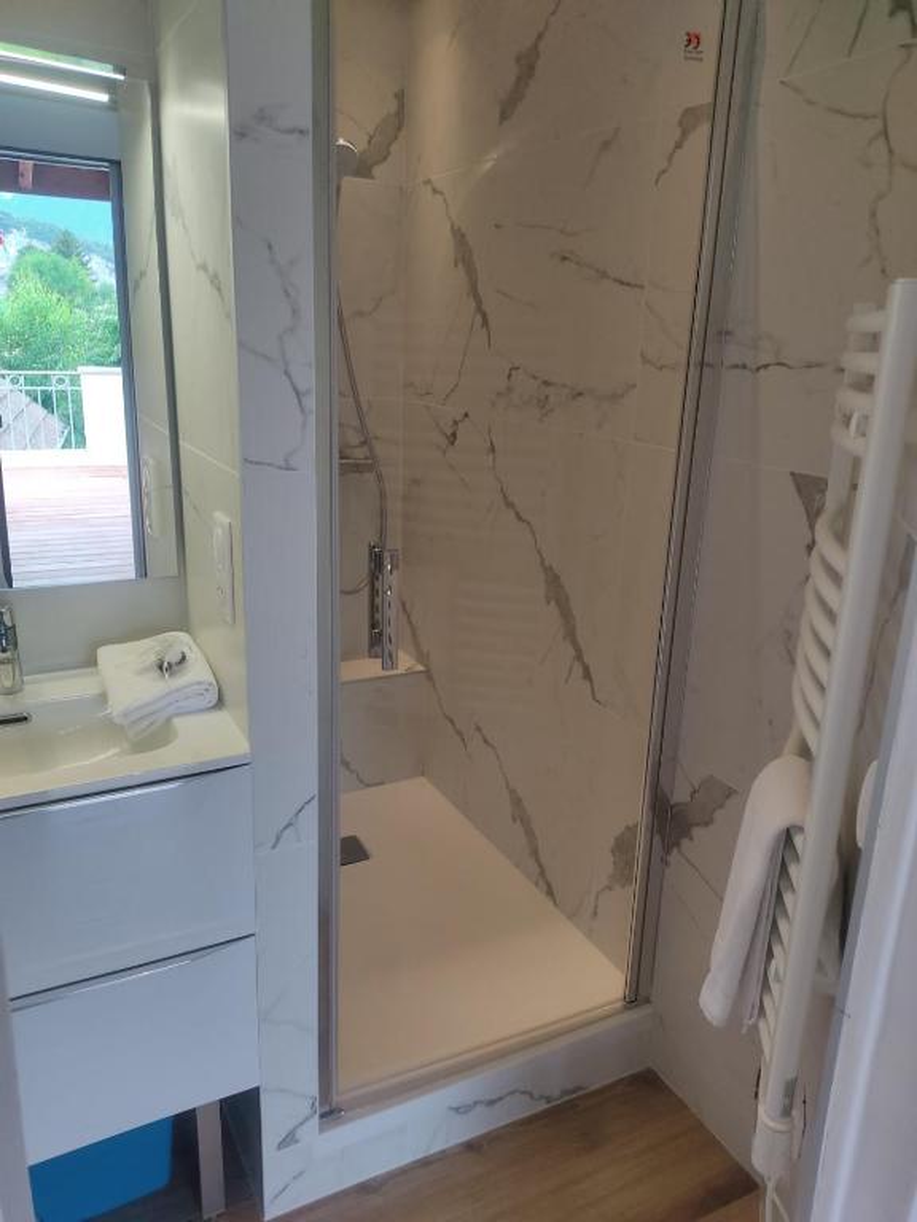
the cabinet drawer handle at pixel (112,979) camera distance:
6.3 ft.
